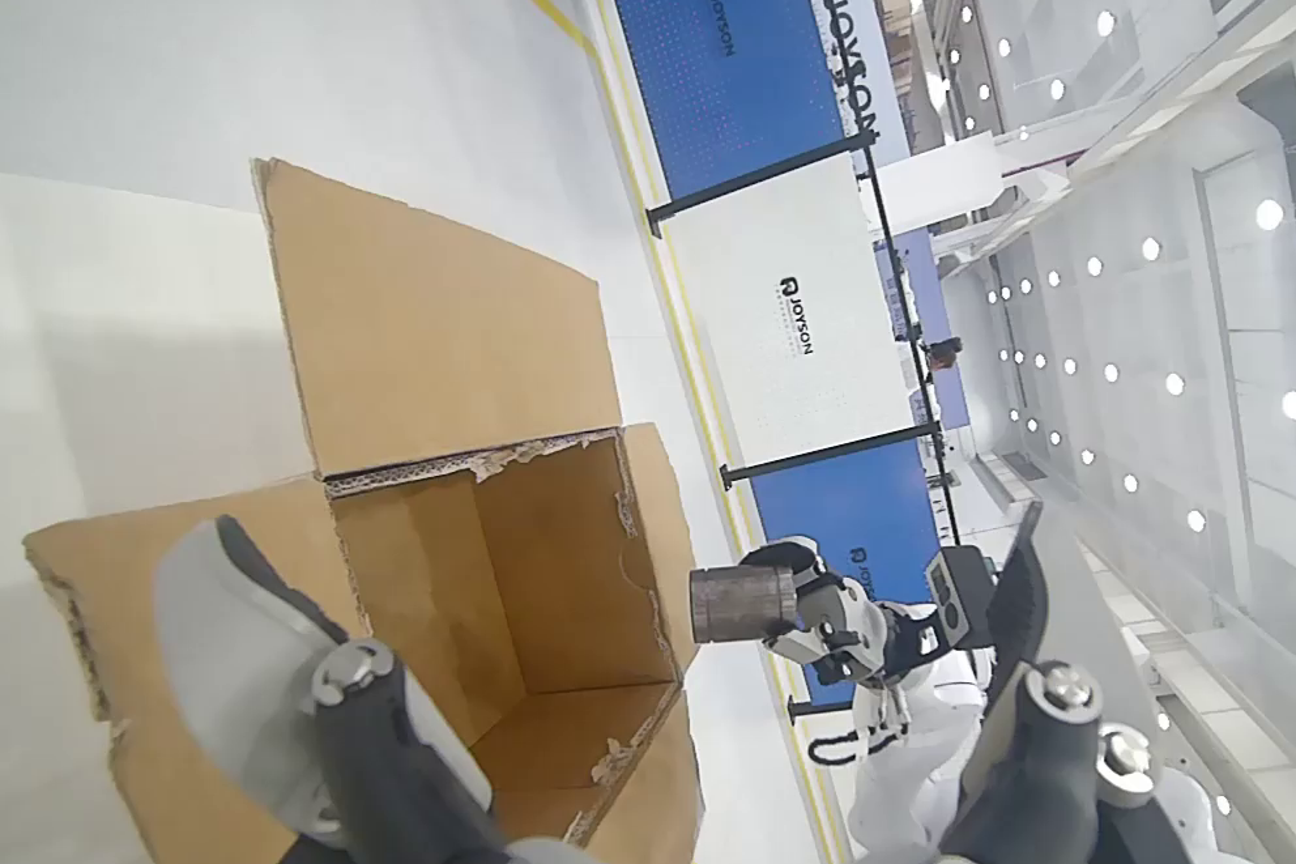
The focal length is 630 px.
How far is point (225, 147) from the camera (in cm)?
102.2
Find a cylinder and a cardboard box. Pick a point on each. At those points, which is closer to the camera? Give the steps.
Cylinder: at (737, 603), depth ≈ 40.9 cm
Cardboard box: at (481, 516), depth ≈ 55.8 cm
Comparison: 40.9 < 55.8
Closer to the camera: cylinder
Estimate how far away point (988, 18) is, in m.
6.311
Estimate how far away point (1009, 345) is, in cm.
704.5
